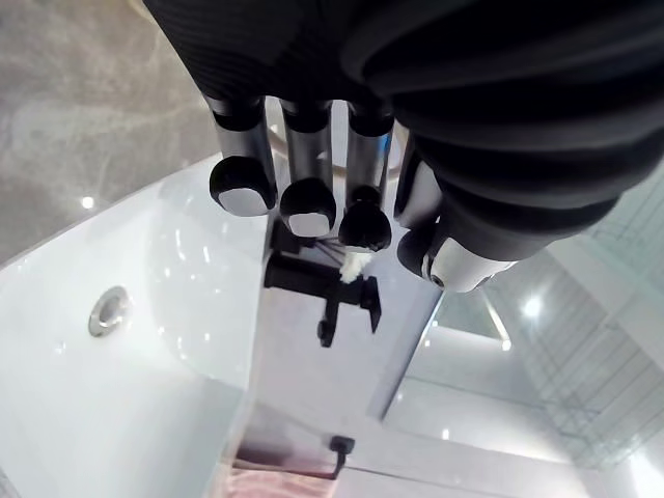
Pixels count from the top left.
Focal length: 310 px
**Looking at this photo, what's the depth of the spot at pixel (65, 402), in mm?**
280 millimeters.

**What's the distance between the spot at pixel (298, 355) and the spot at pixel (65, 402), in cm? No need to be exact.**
39 centimeters.

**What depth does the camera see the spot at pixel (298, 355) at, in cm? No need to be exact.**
63 centimeters.

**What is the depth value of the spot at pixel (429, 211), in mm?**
96 millimeters.

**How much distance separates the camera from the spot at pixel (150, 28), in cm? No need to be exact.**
10 centimeters.

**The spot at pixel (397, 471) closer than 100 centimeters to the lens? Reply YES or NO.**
YES.

